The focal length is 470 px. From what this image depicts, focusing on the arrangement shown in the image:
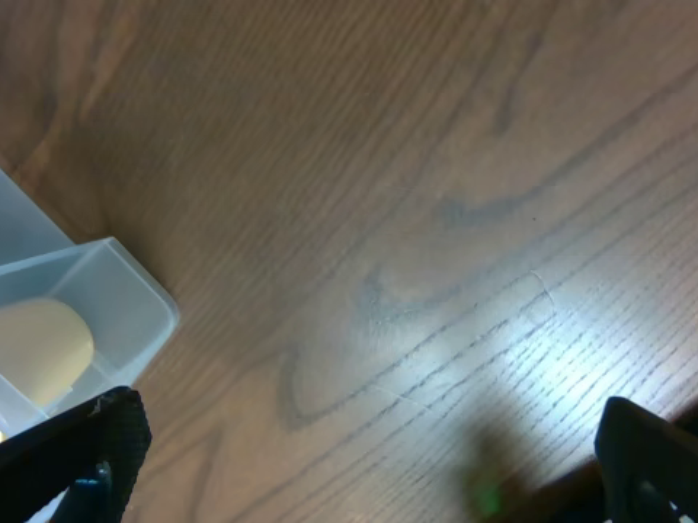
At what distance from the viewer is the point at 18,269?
0.988ft

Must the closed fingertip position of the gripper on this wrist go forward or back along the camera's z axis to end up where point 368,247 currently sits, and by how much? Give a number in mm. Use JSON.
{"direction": "forward", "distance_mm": 174}

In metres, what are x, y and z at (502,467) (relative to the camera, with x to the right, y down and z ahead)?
(0.100, 0.134, 0.303)

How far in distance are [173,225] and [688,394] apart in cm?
32.0

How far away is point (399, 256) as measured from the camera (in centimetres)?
26.8

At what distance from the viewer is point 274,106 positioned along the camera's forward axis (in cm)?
25.2

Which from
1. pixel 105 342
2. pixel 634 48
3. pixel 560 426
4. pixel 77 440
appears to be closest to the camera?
pixel 77 440

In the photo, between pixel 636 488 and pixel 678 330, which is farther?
pixel 678 330

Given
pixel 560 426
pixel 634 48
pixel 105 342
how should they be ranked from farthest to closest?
pixel 105 342
pixel 560 426
pixel 634 48

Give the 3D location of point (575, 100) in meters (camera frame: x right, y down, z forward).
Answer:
(0.113, -0.080, 0.229)

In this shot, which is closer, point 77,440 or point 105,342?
point 77,440

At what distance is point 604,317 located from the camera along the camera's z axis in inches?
10.31

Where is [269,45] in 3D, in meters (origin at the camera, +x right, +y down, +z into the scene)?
(-0.040, -0.111, 0.242)

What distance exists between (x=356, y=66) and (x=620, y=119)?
0.14 m

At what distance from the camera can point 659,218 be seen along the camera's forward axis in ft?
0.79

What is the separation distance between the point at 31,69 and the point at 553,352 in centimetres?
33.6

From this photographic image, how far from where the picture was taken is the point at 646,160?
0.764 ft

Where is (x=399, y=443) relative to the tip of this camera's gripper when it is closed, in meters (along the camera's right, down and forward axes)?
(0.030, 0.085, 0.214)

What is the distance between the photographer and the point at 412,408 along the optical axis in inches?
11.76

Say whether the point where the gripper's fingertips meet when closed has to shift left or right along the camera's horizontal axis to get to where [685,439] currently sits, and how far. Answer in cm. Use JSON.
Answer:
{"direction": "right", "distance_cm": 5.0}

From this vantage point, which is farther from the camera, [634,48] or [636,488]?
[634,48]

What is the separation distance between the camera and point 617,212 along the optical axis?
0.24 meters

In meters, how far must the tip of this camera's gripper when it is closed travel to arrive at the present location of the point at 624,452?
0.05

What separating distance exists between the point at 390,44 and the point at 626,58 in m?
0.11

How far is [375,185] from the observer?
0.26 metres

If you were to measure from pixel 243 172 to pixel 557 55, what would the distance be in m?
0.17

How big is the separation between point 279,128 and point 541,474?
0.27 meters
